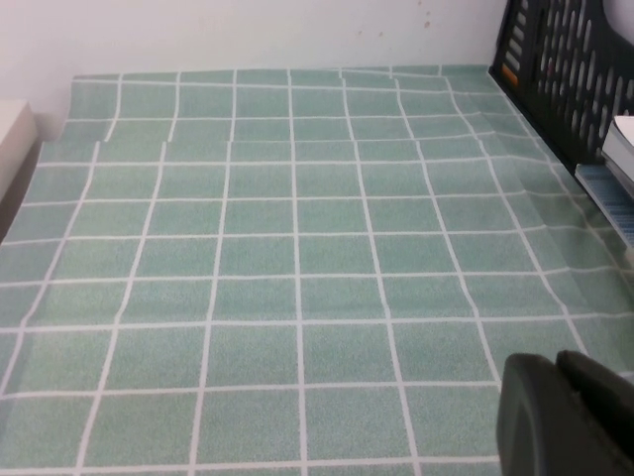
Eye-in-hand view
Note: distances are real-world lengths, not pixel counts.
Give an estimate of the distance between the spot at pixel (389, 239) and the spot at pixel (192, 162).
17.3 centimeters
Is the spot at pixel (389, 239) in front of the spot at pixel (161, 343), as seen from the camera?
No
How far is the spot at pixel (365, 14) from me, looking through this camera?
57.1 centimeters
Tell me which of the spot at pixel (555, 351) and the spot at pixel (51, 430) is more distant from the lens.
The spot at pixel (555, 351)
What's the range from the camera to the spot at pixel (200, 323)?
33.9 centimeters
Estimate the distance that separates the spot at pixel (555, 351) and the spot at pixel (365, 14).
37.7 centimeters
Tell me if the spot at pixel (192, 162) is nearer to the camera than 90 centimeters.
Yes
